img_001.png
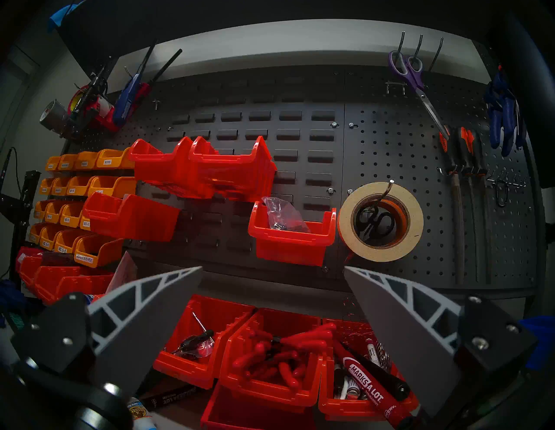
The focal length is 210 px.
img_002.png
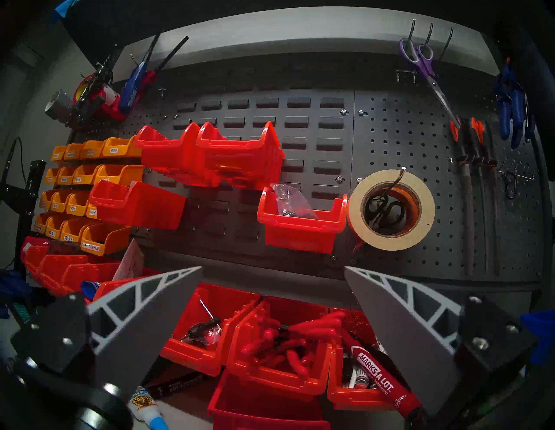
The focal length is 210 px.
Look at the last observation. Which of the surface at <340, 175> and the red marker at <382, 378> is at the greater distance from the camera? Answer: The surface at <340, 175>.
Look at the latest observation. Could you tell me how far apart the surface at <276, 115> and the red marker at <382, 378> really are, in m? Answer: 0.484 m.
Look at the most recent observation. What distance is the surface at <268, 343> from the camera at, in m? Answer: 0.228 m.
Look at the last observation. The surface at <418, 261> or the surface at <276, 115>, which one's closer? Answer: The surface at <418, 261>.
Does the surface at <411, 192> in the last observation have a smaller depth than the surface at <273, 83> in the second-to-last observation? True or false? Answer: True.
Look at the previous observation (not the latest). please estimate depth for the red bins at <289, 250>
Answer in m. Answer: 0.258 m.
